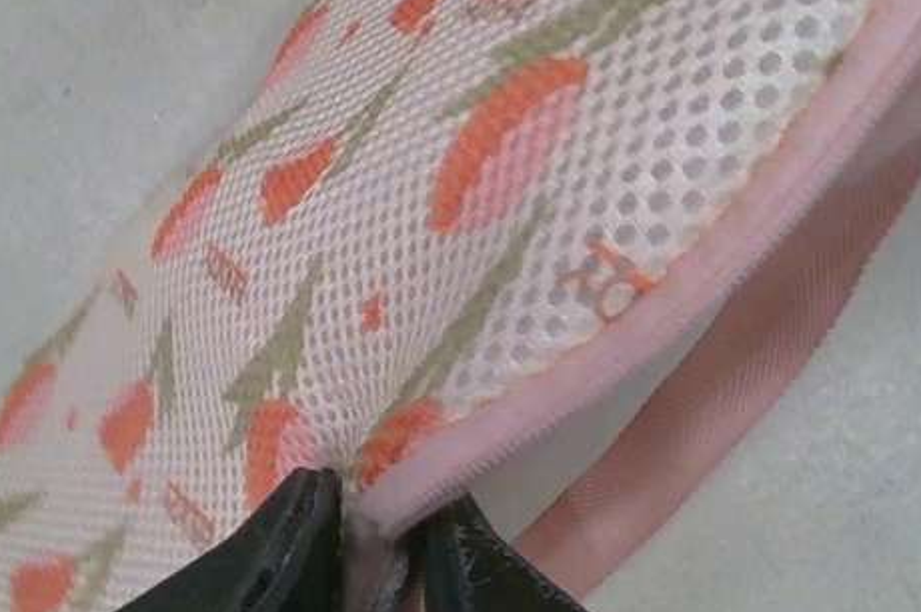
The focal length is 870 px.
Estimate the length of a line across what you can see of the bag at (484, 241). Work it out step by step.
Actual span ≈ 16.2 cm
Edge pixels: (268, 76), (739, 435)
Span in the image = √((739 - 268)² + (435 - 76)²) = 592 px
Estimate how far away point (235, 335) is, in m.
0.183
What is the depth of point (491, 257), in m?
0.132
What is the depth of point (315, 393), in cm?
15.6
